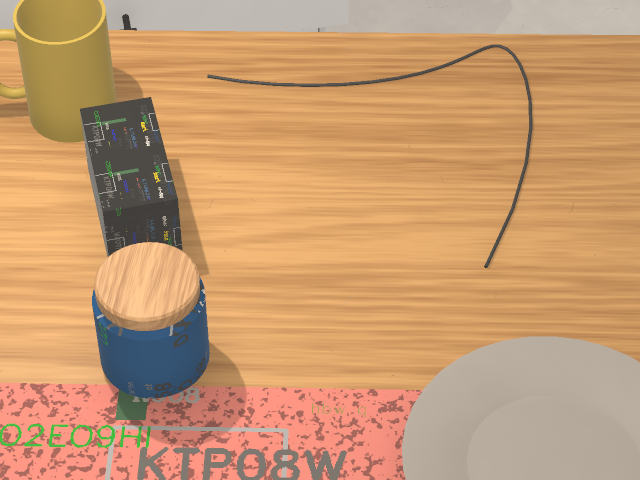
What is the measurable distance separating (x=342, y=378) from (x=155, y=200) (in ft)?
0.674

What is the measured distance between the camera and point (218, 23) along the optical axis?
6.985ft

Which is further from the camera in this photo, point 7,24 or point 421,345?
point 7,24

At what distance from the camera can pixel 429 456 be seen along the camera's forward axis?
133.3cm

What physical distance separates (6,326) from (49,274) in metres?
0.062

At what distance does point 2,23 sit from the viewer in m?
2.067

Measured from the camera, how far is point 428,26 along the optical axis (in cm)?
273.9

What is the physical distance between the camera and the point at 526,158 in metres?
1.558

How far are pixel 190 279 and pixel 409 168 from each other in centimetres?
29.1

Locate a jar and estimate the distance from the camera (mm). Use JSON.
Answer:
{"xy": [151, 320], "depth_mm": 1315}

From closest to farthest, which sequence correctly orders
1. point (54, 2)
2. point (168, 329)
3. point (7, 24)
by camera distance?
point (168, 329) < point (54, 2) < point (7, 24)

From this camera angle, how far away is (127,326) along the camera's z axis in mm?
1322

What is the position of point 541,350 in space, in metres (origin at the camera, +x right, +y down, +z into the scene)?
(0.173, 0.086, 1.398)

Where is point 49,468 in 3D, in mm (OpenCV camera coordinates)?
(-203, 171, 1342)

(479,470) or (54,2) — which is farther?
(54,2)

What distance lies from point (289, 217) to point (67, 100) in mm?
218

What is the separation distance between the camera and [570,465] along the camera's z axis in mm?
1337

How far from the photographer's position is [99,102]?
1.559m
